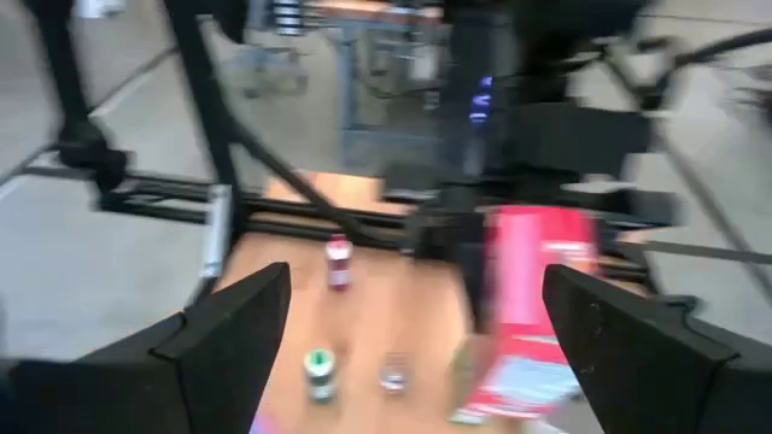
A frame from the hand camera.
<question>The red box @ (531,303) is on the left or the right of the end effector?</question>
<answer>Right</answer>
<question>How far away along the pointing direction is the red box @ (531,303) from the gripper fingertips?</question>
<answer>4.2 centimeters</answer>
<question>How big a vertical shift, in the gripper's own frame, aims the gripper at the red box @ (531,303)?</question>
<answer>Down by 3.5 centimeters</answer>
